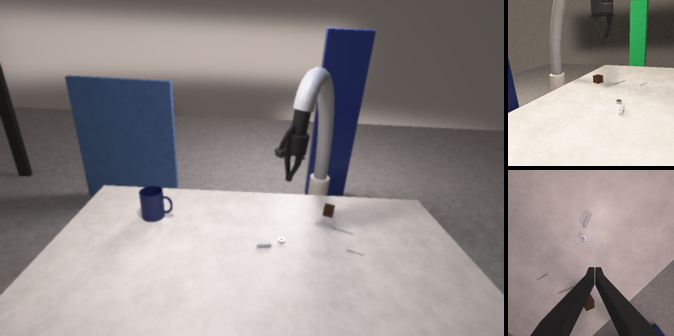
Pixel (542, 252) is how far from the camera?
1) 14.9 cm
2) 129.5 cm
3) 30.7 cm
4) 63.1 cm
3
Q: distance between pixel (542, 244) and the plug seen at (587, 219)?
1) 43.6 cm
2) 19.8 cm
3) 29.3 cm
2
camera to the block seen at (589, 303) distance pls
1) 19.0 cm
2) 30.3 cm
2
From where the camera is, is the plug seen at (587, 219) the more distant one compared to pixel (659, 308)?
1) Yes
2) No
2
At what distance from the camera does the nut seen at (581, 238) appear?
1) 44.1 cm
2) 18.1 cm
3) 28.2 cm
3
